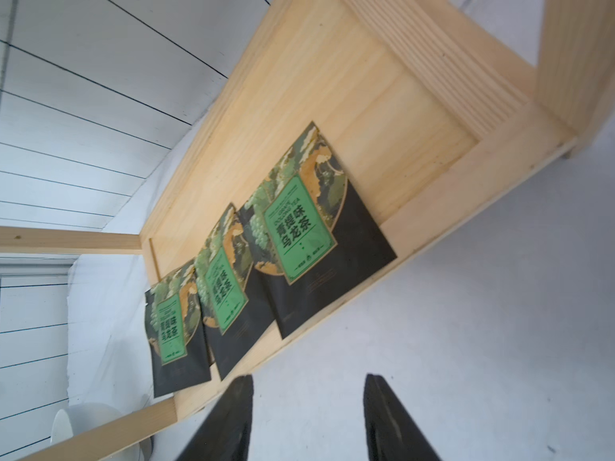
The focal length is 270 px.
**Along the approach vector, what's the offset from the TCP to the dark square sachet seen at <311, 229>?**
7.0 cm

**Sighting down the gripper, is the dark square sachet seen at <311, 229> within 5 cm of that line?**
yes

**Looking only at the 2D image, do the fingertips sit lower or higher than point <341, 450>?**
higher

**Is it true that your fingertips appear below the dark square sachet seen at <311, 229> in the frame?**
yes

